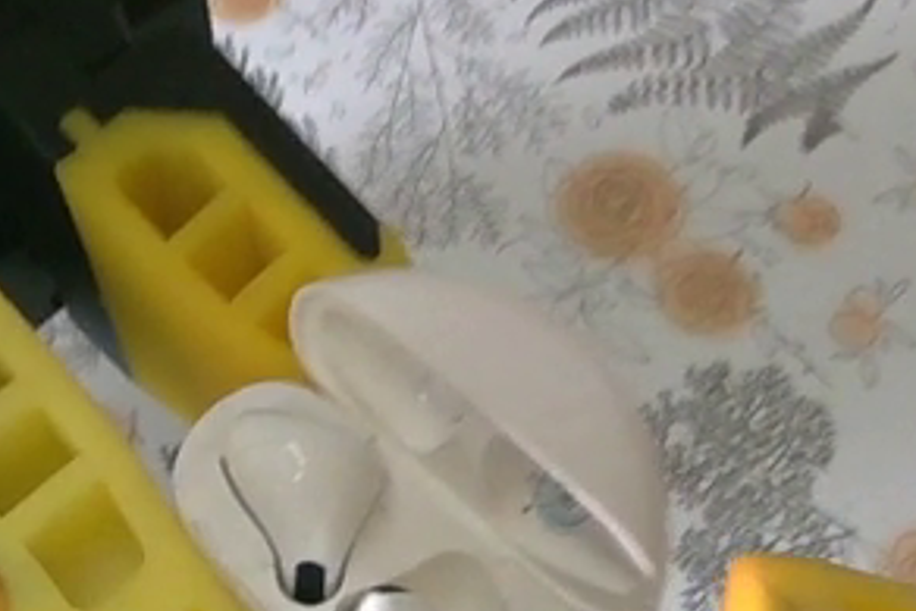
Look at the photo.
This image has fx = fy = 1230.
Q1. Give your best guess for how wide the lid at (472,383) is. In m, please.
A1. Best guess: 0.020 m.

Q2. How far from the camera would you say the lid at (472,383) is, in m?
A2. Somewhere near 0.116 m.

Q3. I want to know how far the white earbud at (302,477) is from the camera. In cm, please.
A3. It's 12.3 cm away.

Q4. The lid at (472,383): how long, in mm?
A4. Probably 40 mm.

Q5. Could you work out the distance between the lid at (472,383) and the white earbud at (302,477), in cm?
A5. About 2.1 cm, straight-line.

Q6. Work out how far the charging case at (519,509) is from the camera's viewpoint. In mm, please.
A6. It's about 120 mm away.

